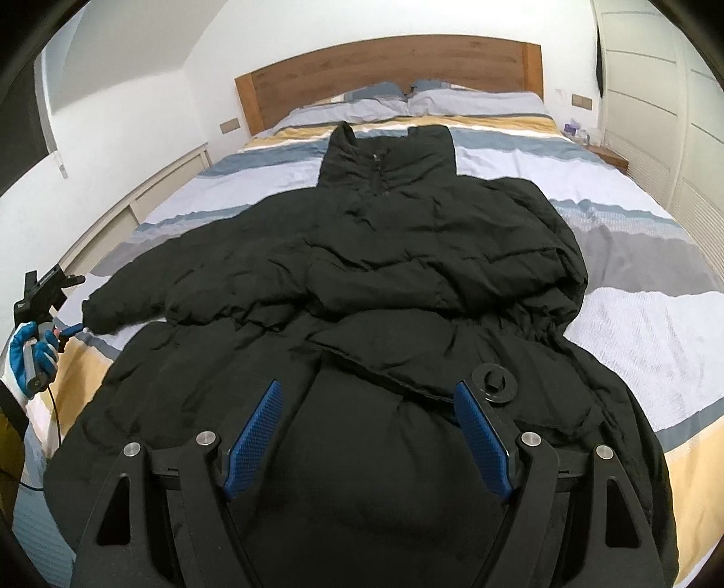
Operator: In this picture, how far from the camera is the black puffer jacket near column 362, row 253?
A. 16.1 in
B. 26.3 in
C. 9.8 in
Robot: C.
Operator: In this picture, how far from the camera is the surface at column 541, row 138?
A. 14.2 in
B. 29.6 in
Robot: B.
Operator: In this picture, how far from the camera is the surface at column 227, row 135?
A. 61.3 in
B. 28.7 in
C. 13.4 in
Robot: A.
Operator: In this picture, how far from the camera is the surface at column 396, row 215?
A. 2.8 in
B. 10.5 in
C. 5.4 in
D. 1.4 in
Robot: B.
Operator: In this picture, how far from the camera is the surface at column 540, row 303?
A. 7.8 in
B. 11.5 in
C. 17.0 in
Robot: A.
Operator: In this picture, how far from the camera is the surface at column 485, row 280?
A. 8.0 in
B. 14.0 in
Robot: A.
